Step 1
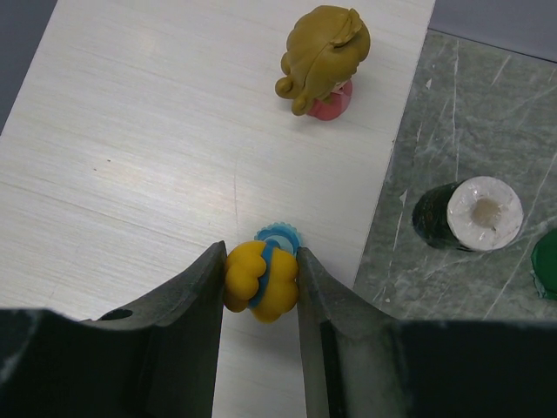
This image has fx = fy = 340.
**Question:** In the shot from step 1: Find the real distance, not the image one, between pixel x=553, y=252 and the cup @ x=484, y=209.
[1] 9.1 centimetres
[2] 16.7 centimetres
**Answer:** 2

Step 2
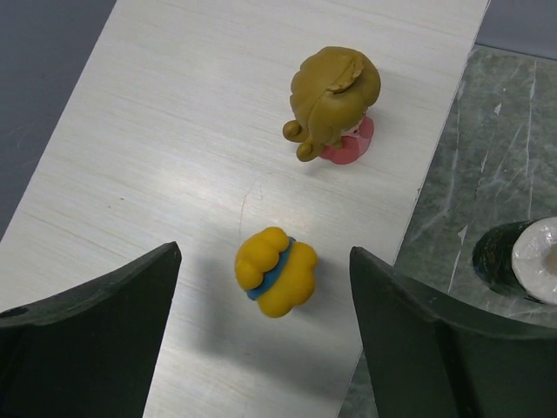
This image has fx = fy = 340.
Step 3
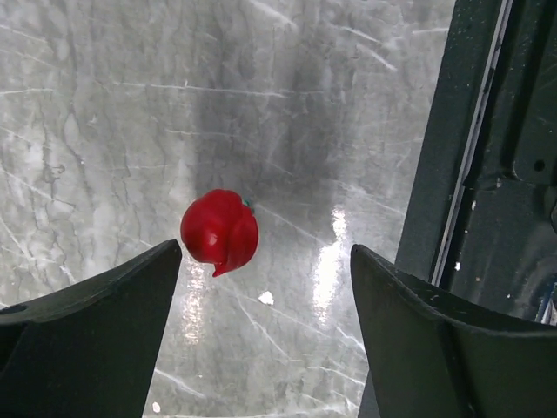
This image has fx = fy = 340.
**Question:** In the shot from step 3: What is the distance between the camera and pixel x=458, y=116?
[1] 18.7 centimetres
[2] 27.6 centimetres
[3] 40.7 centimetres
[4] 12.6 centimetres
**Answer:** 1

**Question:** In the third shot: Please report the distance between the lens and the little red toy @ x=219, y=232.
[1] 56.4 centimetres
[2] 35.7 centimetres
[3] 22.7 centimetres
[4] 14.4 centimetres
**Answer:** 4

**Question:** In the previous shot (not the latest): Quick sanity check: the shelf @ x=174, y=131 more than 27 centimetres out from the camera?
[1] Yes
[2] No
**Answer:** 2

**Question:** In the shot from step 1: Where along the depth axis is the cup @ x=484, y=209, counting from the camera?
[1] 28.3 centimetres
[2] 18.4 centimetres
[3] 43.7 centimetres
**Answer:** 3

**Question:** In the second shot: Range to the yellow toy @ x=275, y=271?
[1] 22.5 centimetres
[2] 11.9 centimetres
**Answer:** 2

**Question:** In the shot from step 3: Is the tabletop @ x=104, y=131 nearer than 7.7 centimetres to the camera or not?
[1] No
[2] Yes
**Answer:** 1

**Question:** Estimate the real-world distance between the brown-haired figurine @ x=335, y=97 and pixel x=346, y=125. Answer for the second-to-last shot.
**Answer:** 1.2 centimetres

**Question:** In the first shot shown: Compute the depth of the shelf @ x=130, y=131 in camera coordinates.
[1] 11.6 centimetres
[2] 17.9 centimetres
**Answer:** 2

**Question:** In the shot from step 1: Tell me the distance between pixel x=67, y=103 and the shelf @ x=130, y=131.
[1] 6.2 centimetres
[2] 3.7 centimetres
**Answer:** 2

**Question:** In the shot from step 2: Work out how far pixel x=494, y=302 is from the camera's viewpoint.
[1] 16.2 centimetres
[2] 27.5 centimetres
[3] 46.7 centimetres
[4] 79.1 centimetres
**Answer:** 3

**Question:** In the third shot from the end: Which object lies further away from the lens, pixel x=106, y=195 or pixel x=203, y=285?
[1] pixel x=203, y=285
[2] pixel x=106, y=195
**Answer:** 2

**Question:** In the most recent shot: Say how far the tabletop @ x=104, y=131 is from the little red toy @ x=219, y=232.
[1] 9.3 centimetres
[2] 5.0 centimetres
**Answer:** 1

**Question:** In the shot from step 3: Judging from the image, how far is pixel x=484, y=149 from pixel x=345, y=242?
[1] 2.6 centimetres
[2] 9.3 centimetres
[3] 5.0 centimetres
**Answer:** 2

